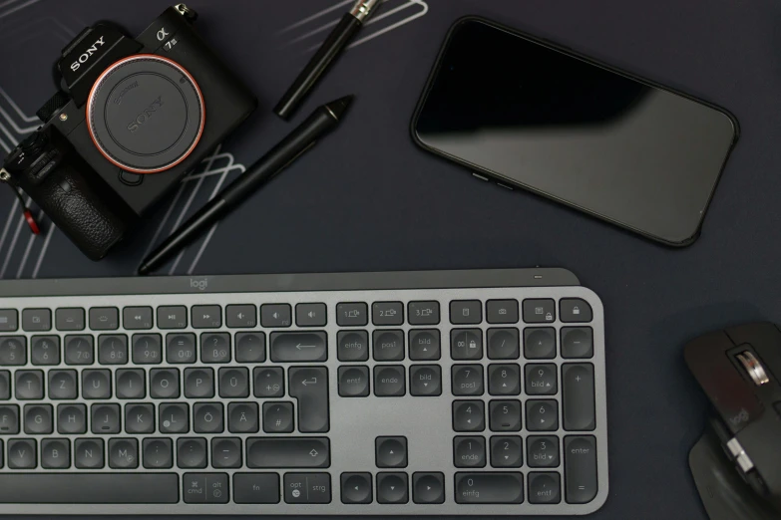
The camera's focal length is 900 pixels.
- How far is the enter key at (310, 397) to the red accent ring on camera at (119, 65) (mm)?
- About 197 mm.
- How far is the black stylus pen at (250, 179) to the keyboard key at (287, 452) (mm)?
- About 145 mm.
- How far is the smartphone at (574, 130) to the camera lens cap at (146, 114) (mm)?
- About 224 mm.
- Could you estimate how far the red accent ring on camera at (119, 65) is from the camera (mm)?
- About 466 mm.
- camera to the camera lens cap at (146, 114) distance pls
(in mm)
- About 469 mm.
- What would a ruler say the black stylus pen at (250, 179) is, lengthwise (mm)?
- About 148 mm.
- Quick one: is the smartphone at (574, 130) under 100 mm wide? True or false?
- True.
